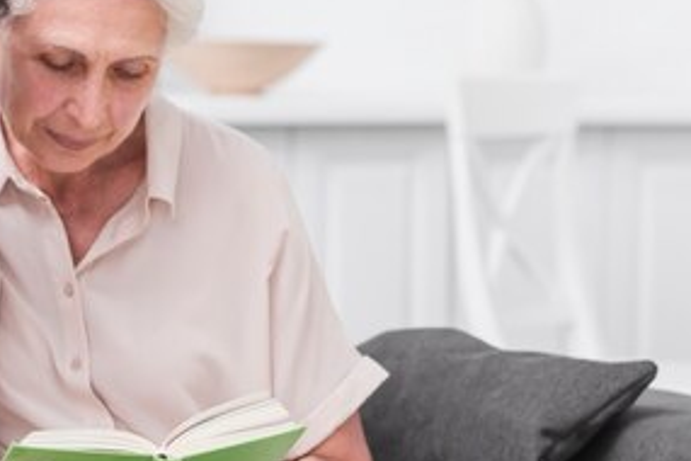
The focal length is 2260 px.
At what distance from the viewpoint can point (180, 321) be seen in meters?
2.22

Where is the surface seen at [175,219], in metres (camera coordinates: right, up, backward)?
(-0.17, 0.01, -2.24)

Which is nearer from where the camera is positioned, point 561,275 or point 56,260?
point 56,260

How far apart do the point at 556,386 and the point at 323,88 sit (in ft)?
8.23

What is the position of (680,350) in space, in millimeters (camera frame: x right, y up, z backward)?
(665, -239, -4511)

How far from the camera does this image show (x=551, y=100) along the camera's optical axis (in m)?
3.89

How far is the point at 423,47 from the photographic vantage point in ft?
15.7

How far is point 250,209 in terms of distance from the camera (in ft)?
7.43

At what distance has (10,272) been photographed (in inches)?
86.4

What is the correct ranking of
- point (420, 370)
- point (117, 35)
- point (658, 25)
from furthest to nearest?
point (658, 25) > point (420, 370) > point (117, 35)

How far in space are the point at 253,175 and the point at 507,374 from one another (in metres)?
0.34

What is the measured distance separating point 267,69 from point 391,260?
425 millimetres

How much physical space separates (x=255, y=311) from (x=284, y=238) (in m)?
0.08

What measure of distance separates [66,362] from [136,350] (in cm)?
7

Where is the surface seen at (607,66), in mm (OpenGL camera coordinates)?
(565, 354, -4899)

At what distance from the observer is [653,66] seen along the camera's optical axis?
4937 mm

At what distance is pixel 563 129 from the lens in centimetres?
392

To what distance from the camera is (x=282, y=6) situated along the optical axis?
4693 mm

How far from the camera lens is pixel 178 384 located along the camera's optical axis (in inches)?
87.0

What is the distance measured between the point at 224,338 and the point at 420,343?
39 cm

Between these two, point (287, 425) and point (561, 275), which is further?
point (561, 275)

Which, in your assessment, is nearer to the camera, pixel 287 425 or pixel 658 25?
pixel 287 425

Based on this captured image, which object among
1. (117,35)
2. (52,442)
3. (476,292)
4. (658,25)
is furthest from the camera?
(658,25)
